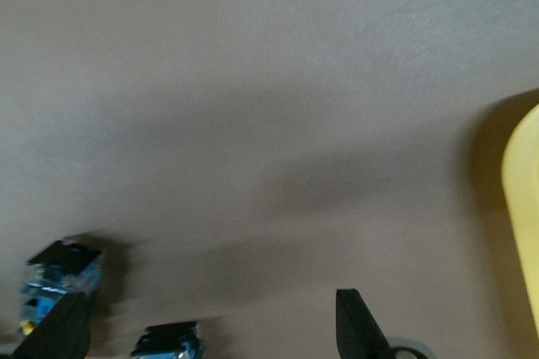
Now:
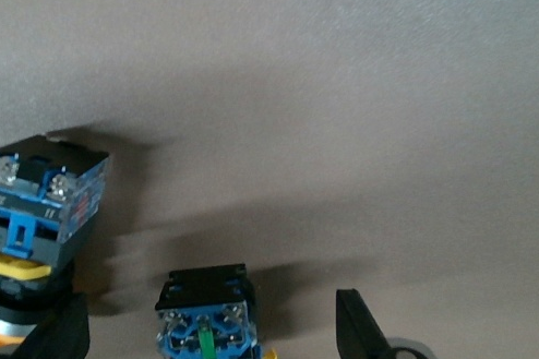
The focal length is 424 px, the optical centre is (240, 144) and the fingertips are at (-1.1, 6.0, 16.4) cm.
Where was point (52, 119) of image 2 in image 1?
[66, 229]
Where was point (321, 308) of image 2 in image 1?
[250, 352]
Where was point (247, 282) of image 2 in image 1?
[193, 336]
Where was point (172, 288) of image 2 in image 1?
[145, 340]
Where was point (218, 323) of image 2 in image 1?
out of view
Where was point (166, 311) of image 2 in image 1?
[138, 357]
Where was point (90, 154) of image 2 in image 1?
[89, 253]
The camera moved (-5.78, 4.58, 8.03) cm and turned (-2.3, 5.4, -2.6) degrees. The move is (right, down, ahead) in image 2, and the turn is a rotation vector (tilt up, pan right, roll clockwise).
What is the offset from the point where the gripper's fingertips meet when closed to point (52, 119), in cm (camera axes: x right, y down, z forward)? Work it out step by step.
Match in image 1: (66, 229)
Lens distortion: small
Without the rotation = (66, 229) rotated by (2.3, -5.4, 2.6) degrees = (15, 206)
Parallax in y = 206 - 119 = 87 px
Pixels from centre = 206 - 144 = 62 px
Depth = (focal length · move down - pixels from centre · move ahead) / parallax = (424 · 4.58 - 62 · 8.03) / 87 = (1941.92 - 497.86) / 87 = 1444.06 / 87 = 16.6 cm
Right of the camera = (x - centre x) · depth / focal length = (52 - 240) · 16.6 / 424 = -7.4 cm
Down from the camera = (y - centre y) · depth / focal length = (119 - 144) · 16.6 / 424 = -1.0 cm
Offset = (right, down, depth) - fingertips = (-7.4, -1.0, 16.6) - (-1.1, 6.0, 16.4) = (-6.3, -7.0, 0.2) cm
Would the fingertips close on that exact spot? no
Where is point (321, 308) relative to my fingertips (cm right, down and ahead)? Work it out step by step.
Match in image 1: (250, 352)
Lens distortion: small
Without the rotation = (250, 352) rotated by (2.3, -5.4, 2.6) degrees = (201, 331)
Parallax in x = 201 - 321 = -120 px
Pixels from centre = 201 - 240 = -39 px
Depth = (focal length · move right - pixels from centre · move ahead) / parallax = (424 · (-5.78) - (-39) · 8.03) / (-120) = (-2450.72 - (-313.17)) / (-120) = -2137.55 / (-120) = 17.8 cm
Right of the camera = (x - centre x) · depth / focal length = (321 - 240) · 17.8 / 424 = 3.4 cm
Down from the camera = (y - centre y) · depth / focal length = (308 - 144) · 17.8 / 424 = 6.9 cm
Offset = (right, down, depth) - fingertips = (3.4, 6.9, 17.8) - (-1.1, 6.0, 16.4) = (4.5, 0.9, 1.4) cm
Would the fingertips close on that exact spot? maybe
